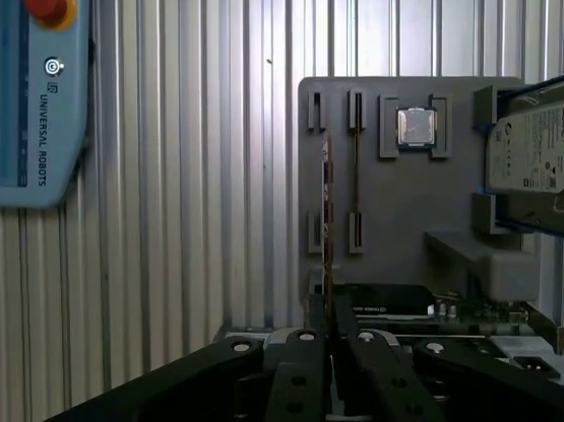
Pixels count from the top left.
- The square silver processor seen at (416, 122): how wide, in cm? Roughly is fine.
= 3
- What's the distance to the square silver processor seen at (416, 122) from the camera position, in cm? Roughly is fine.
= 36
